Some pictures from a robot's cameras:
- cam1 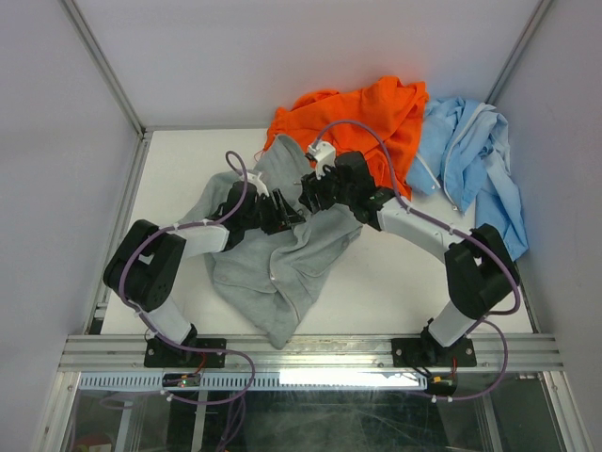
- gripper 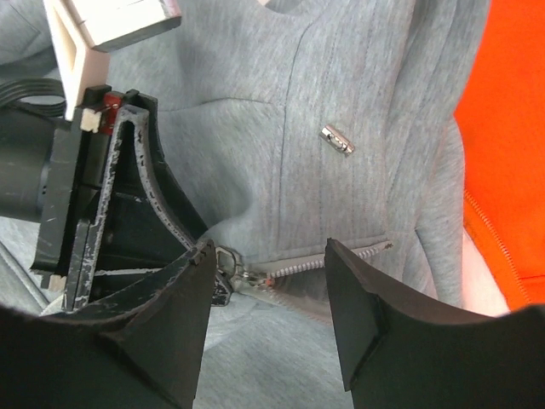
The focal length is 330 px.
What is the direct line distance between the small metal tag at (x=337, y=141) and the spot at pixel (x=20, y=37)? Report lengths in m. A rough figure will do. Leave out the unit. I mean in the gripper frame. 0.26
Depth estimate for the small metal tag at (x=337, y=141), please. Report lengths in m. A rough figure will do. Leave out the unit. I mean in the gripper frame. 0.20
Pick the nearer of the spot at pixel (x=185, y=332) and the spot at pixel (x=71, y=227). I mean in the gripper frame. spot at pixel (x=185, y=332)
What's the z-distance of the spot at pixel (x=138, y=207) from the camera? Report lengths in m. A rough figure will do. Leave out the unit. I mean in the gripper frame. 0.16
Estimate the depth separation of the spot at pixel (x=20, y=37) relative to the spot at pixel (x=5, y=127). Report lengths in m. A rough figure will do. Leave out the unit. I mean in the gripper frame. 0.11
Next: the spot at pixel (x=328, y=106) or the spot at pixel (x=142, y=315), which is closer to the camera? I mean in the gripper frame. spot at pixel (x=142, y=315)
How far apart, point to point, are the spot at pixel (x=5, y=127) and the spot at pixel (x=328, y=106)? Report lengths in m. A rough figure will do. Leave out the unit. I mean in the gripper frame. 0.17
